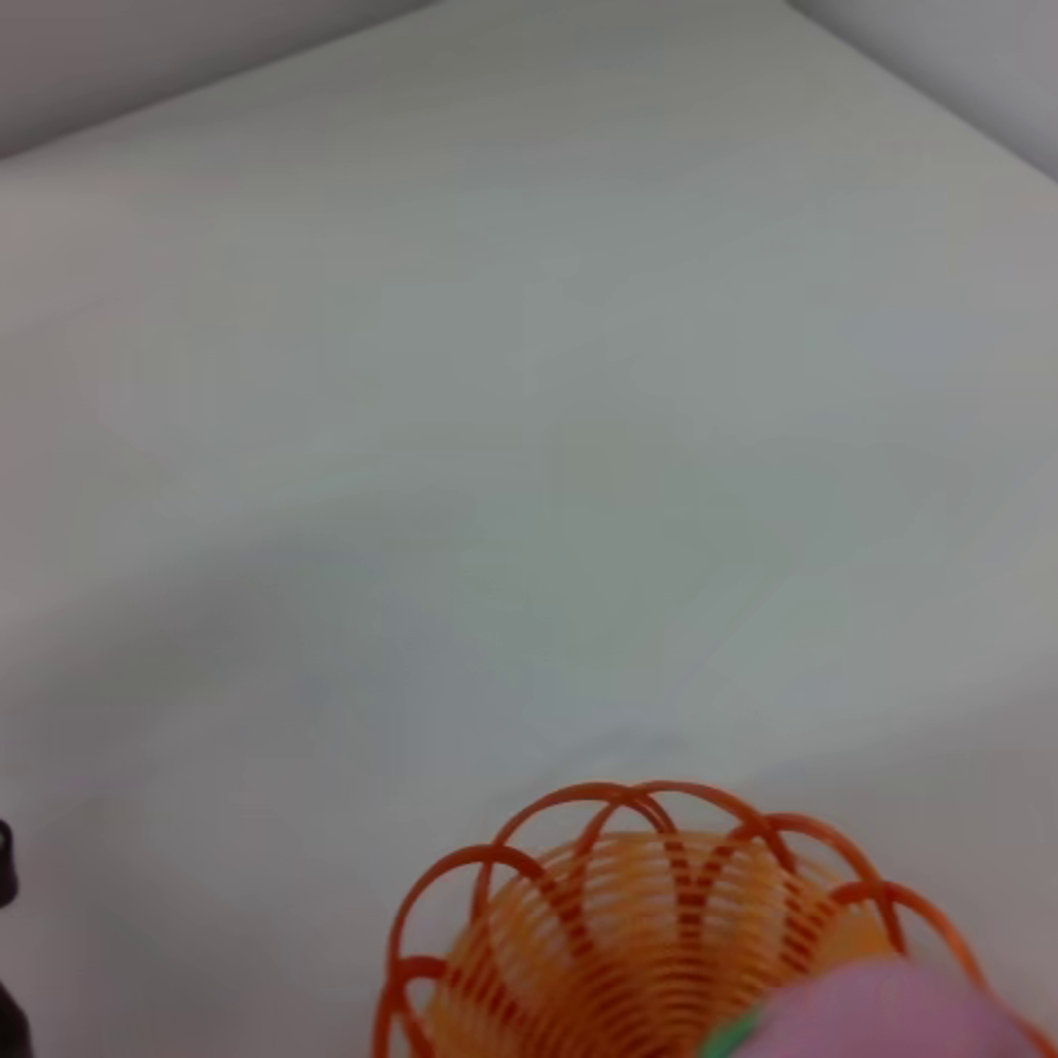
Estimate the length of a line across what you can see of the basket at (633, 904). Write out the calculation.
Real span ~ 12.6 cm
Opposite edges: (397, 919), (946, 919)
Span in the image = 946 - 397 = 549 px
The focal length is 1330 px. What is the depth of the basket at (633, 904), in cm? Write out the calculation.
Depth = focal length * real span / span in the image = 1330 * 12.6 / 549 = 30.5 cm
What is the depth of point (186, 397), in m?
0.48
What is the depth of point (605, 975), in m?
0.29
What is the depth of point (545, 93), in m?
0.59
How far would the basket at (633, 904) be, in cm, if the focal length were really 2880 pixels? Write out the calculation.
Depth = focal length * real span / span in the image = 2880 * 12.6 / 549 = 66.1 cm
